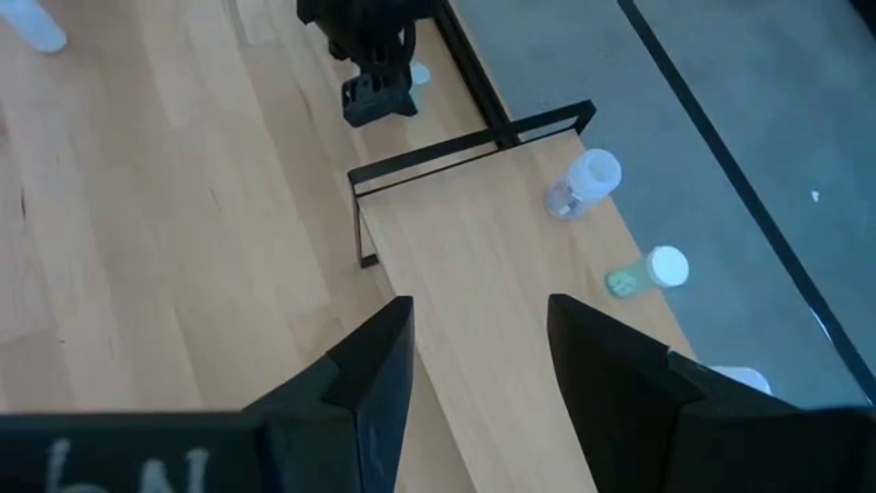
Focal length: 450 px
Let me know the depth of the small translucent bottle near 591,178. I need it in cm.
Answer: ~29.9 centimeters.
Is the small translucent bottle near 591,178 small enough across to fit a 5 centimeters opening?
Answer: Yes.
